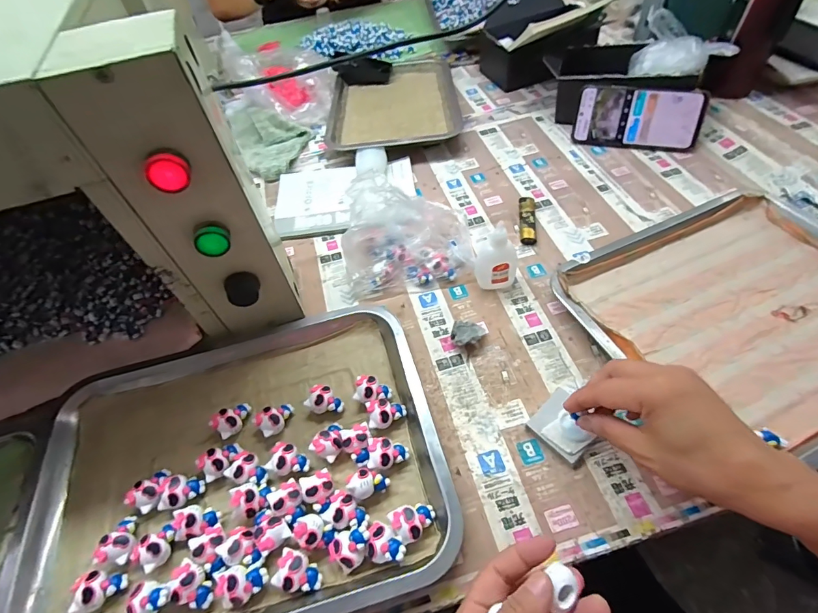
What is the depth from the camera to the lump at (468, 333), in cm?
43.2
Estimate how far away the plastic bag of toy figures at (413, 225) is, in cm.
46.9
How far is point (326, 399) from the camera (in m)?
0.388
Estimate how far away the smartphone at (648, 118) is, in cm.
59.8
